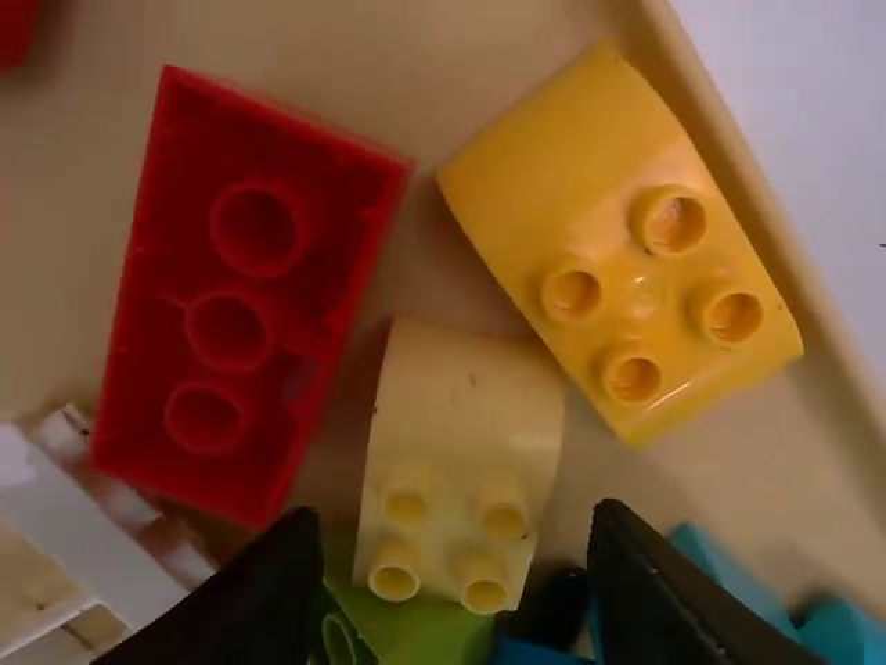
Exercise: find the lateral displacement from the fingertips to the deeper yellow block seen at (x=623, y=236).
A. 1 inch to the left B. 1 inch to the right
B
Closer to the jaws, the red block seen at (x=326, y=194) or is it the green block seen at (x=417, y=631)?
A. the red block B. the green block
B
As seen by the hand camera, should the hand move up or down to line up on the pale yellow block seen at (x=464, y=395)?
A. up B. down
A
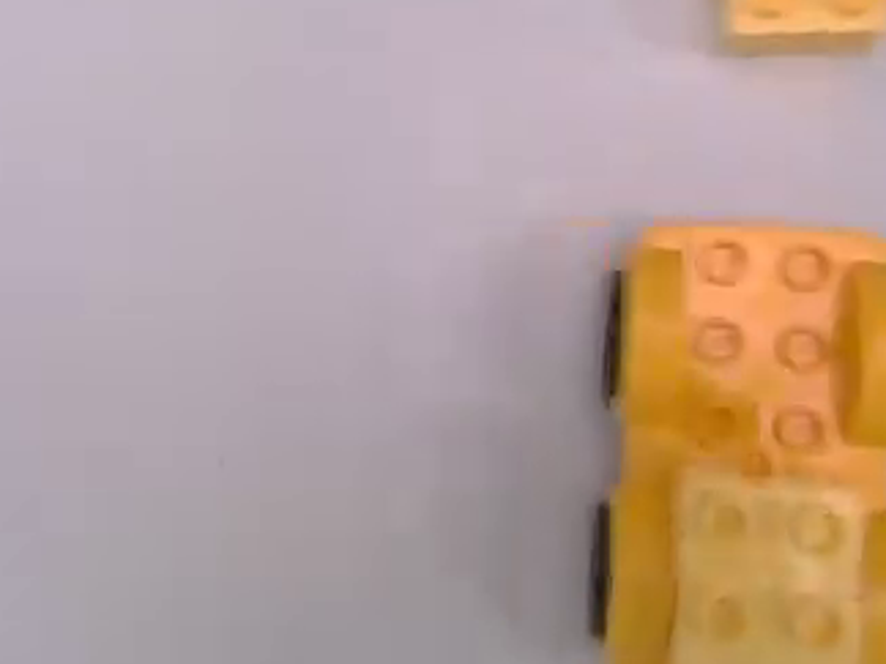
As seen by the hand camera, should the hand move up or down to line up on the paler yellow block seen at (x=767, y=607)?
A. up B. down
B
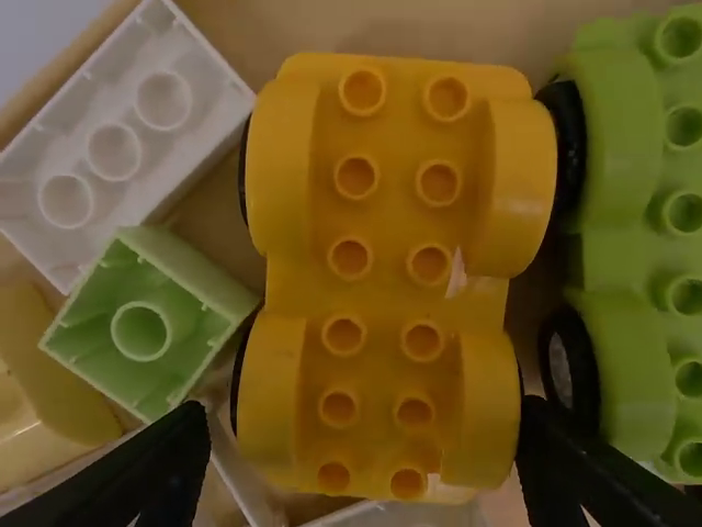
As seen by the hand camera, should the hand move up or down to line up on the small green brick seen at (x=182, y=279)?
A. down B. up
B
